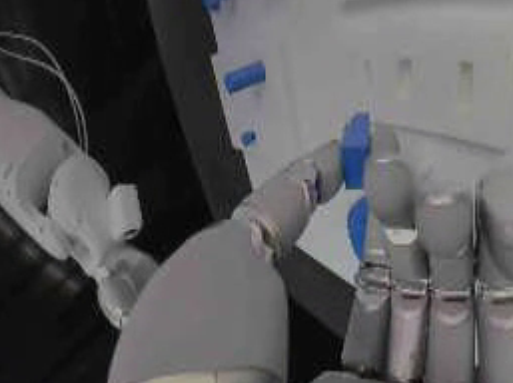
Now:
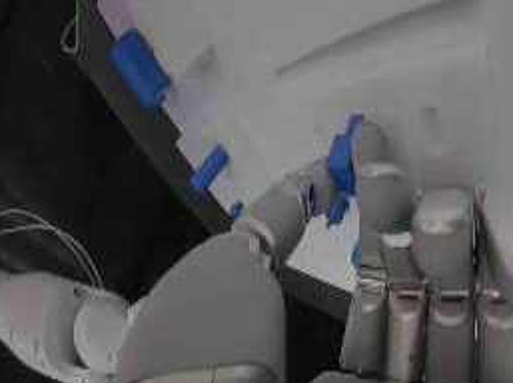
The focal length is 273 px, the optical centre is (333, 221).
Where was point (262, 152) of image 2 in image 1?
[297, 82]
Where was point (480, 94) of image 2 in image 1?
[506, 62]
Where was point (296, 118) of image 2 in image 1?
[347, 49]
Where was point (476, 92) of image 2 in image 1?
[503, 60]
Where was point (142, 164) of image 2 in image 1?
[159, 80]
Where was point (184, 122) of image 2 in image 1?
[228, 38]
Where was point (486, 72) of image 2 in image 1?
out of view
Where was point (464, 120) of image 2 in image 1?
[489, 82]
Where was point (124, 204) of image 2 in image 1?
[130, 107]
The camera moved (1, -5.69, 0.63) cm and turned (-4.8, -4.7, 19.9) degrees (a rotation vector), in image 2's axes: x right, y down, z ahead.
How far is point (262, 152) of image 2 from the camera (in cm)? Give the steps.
Match in image 1: (297, 82)
Lens distortion: too large to triangulate
Depth ≈ 21.3 cm
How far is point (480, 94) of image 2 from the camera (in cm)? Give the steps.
Match in image 1: (506, 62)
Lens distortion: too large to triangulate
Depth ≈ 8.6 cm
